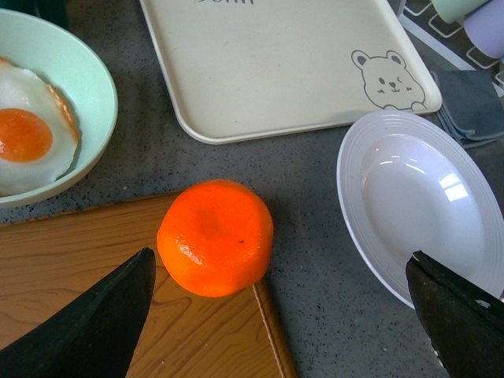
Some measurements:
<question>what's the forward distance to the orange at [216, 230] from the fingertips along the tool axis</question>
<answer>Close to 6.9cm.</answer>
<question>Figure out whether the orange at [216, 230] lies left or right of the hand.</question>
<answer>The orange at [216, 230]? left.</answer>
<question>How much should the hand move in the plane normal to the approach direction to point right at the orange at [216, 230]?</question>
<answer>Move 2.9cm left and 3.9cm down.</answer>
